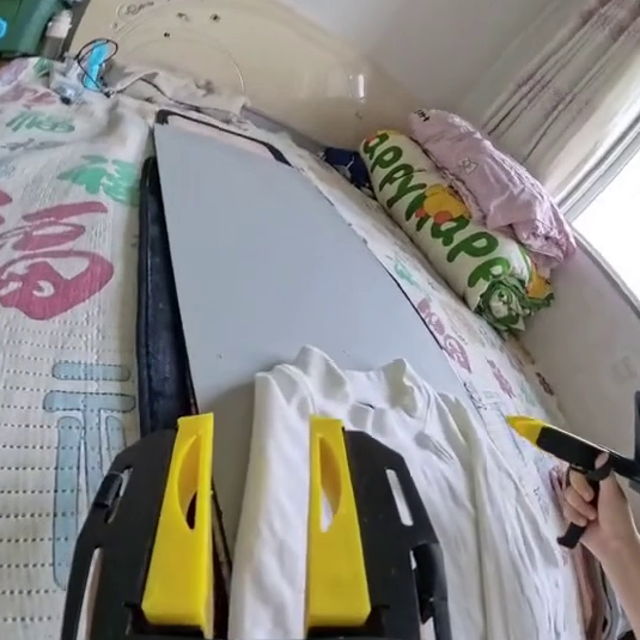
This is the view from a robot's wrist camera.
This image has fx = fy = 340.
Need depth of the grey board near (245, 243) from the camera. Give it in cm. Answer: 54.3
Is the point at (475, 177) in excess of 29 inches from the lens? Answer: yes
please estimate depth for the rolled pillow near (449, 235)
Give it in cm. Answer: 148.5
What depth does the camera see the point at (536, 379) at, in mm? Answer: 1565
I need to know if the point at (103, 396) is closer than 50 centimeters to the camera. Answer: yes
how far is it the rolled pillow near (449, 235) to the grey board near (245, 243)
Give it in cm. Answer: 119.9
